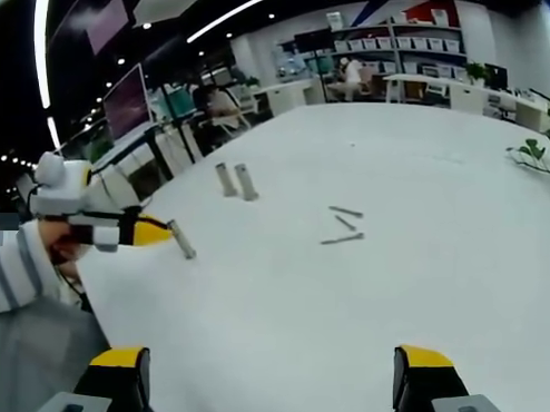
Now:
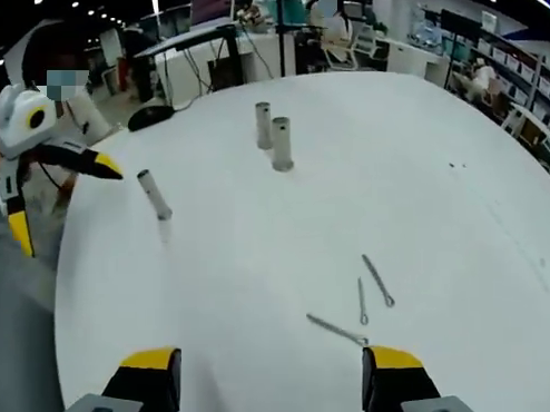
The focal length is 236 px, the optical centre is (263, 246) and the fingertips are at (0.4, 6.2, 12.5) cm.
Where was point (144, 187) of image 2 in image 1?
[173, 232]
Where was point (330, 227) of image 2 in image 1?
[302, 208]
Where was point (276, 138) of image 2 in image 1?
[240, 180]
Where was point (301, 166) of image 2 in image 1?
[264, 193]
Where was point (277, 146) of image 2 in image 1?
[243, 185]
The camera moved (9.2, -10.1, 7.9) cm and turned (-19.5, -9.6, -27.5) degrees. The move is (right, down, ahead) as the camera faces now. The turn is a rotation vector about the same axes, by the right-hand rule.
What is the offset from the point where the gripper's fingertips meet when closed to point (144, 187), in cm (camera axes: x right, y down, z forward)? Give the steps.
Match in image 1: (173, 232)
Lens distortion: too large to triangulate
Depth by eye ≈ 20.9 cm
Right of the camera ≈ -11.9 cm
Down from the camera ≈ -5.9 cm
From the fingertips = (right, down, depth) − fingertips = (-11.9, -5.9, 20.9) − (0.4, 6.2, 12.5) = (-12.3, -12.1, 8.4) cm
Between the fingers? no
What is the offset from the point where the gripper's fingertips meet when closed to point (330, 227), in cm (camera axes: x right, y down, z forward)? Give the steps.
Match in image 1: (302, 208)
Lens distortion: small
With the camera's turn undone = (302, 208) rotated by (19.5, 9.6, 27.5) degrees = (386, 154)
Shift in y = 154 − 227 = -73 px
Pixels from centre = 154 − 246 = -92 px
Depth = (focal length × move down − pixels from centre × move ahead) / shift = (236 × (-10.1) − (-92) × 7.9) / (-73) = (-2383.6 − (-726.8)) / (-73) = -1656.8 / (-73) = 22.7 cm
Right of the camera = (x − centre x) × depth / focal length = (330 − 263) × 22.7 / 236 = 6.4 cm
Down from the camera = (y − centre y) × depth / focal length = (227 − 246) × 22.7 / 236 = -1.8 cm
From the fingertips = (right, down, depth) − fingertips = (6.4, -1.8, 22.7) − (0.4, 6.2, 12.5) = (6.0, -8.0, 10.2) cm
Between the fingers? no
